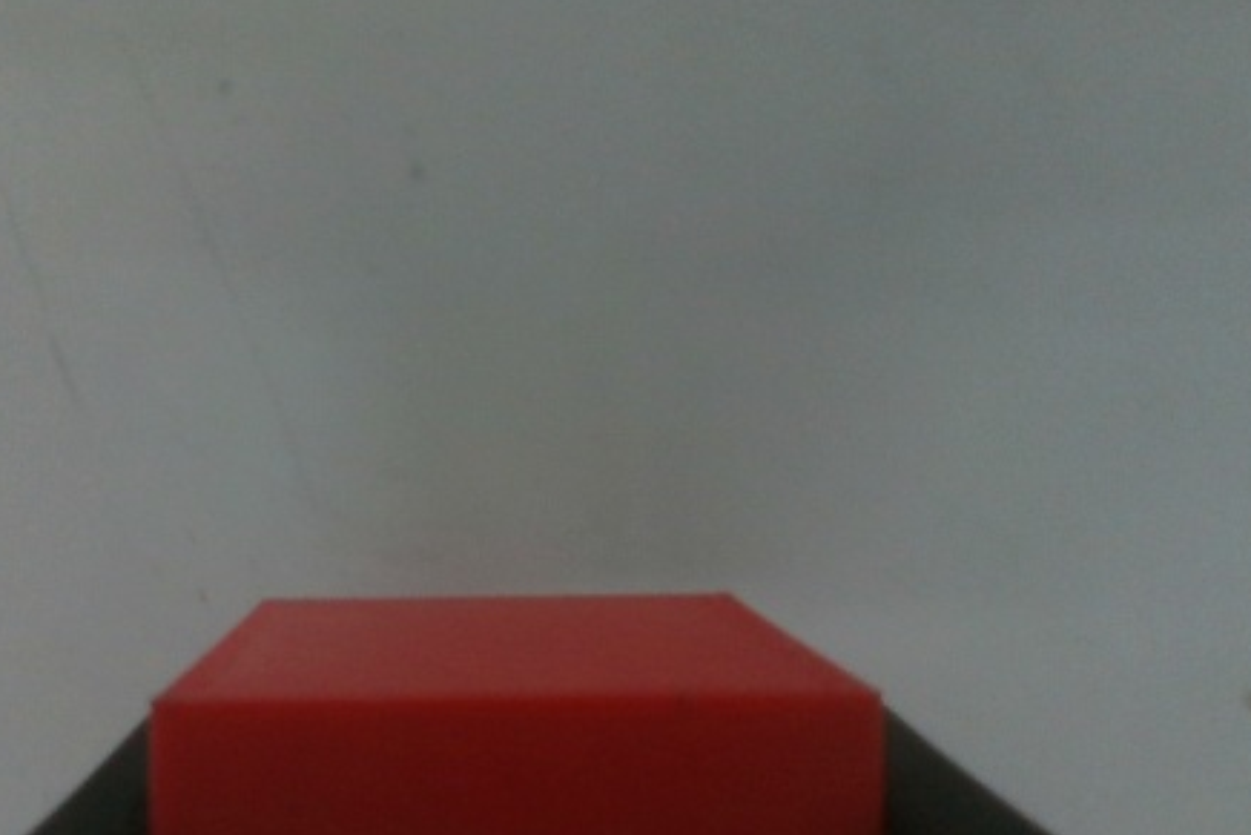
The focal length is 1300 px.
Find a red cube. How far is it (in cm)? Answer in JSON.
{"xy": [483, 784], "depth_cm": 10.0}
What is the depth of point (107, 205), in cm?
17.8
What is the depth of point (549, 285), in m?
0.18
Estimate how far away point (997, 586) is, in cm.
18.8
